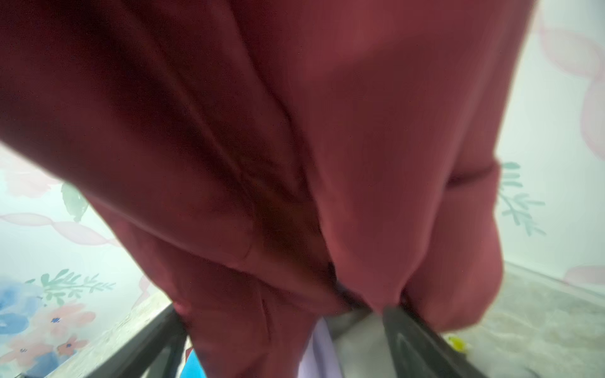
**What is the depth value of pixel 501,178? Measure in centimeters.**
28.3 centimetres

**What is the depth value of pixel 528,103? Measure in centimeters.**
23.5 centimetres

**What is the depth value of pixel 530,238? Measure in centimeters.**
29.1 centimetres

